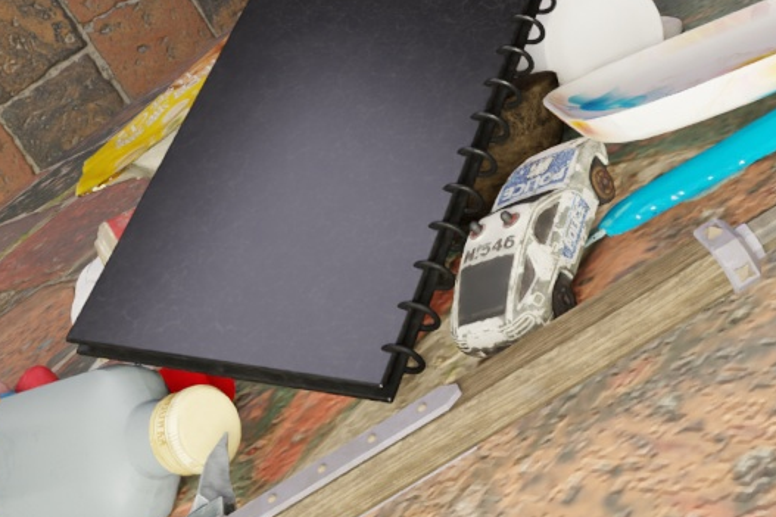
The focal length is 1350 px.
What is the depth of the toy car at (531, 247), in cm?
54.1
